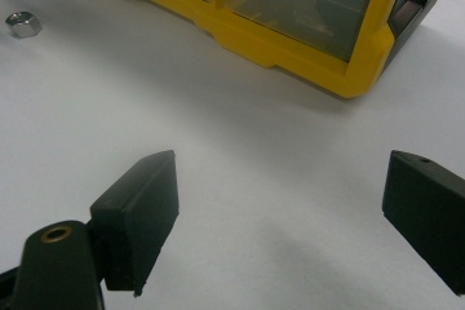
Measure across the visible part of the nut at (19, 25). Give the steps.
Real span: about 2.3 cm
Endpoints: (10, 31), (35, 18)
Span in the image = sqrt((35 - 10)^2 + (31 - 18)^2) = 28 px
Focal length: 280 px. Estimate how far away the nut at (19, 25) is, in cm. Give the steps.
Distance from the camera = focal length * real span / span in the image = 280 * 2.3 / 28 = 23.0 cm
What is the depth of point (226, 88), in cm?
21.1
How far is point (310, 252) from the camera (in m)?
0.14
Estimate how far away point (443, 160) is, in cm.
17.7
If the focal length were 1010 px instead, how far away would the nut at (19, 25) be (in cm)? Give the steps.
Distance from the camera = focal length * real span / span in the image = 1010 * 2.3 / 28 = 83.0 cm
